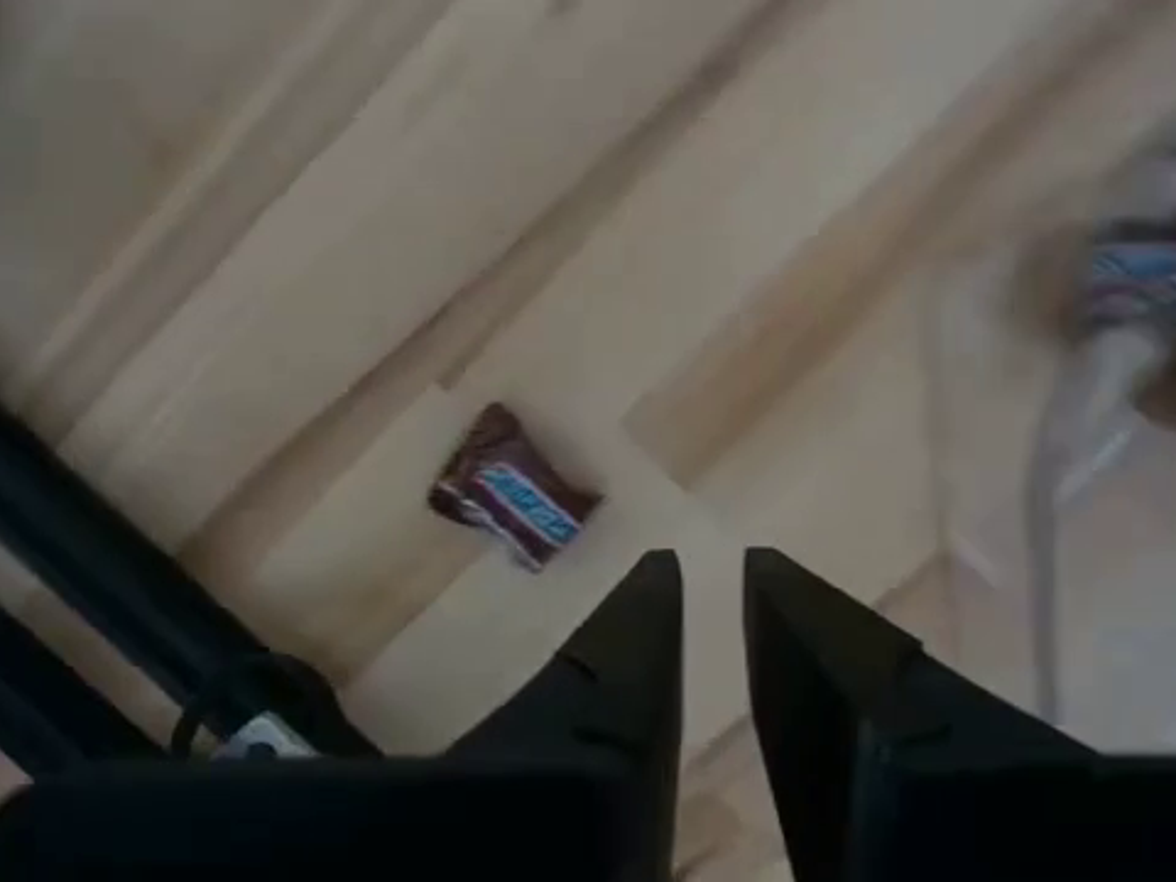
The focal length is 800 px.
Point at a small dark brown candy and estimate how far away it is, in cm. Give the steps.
Location: (501, 491)
Opposite edges: (456, 449), (577, 532)
Apparent span = sqrt((577 - 456)**2 + (532 - 449)**2) = 147 px
True span ~ 4.1 cm
Distance from the camera = focal length * true span / apparent span = 800 * 4.1 / 147 = 22.3 cm
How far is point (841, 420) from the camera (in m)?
0.23
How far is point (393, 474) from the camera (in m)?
0.24
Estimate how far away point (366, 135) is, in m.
0.22
